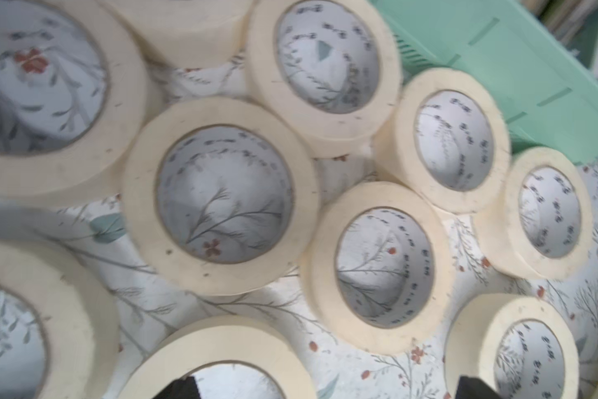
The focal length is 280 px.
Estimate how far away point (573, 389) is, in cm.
23.9
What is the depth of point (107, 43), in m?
0.156
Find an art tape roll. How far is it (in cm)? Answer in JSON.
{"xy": [533, 346], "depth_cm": 26.3}
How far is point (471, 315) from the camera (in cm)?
23.9
